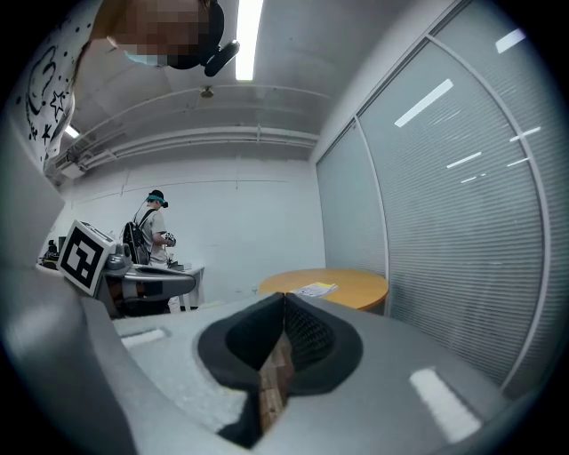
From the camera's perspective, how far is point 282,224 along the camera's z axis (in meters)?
2.26

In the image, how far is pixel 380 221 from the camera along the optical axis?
108.1 cm

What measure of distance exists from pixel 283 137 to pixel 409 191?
2.08 m

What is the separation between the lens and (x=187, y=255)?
1.85 m

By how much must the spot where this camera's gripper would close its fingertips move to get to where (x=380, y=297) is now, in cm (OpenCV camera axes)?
(51.8, 33.4, 48.5)

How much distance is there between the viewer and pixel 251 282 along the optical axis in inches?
78.71

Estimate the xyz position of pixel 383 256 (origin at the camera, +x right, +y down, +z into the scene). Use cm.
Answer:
(87.7, 27.2, 103.8)

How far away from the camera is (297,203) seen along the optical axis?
239.0 centimetres

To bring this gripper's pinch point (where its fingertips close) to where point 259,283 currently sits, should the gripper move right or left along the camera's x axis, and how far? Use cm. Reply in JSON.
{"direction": "left", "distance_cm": 42.2}

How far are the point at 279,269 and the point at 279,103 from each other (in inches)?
118.38

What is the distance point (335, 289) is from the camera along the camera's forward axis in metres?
0.79

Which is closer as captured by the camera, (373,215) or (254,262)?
(373,215)

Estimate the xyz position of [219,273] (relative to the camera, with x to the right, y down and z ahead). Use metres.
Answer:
(-1.054, 0.742, 1.921)

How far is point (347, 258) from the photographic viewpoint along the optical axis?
1.55m

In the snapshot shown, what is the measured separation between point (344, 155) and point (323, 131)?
0.82 m

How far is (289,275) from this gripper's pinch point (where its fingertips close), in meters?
1.29

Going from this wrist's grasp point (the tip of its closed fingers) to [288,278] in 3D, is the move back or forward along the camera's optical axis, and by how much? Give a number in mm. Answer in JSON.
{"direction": "forward", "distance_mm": 1073}

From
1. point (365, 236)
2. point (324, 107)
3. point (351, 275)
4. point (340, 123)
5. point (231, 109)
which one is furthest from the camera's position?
point (231, 109)

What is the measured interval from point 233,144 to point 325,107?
1874mm

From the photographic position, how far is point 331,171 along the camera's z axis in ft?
6.14

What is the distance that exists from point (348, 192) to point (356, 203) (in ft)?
0.70

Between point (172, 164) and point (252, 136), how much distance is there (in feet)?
5.62

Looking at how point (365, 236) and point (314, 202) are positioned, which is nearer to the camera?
point (365, 236)

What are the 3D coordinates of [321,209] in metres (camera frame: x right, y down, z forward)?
(0.593, -0.285, 2.202)

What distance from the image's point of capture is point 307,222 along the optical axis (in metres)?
2.35

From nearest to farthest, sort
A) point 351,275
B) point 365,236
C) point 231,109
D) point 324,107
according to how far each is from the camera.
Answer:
point 351,275 < point 365,236 < point 324,107 < point 231,109

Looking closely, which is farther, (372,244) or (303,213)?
(303,213)
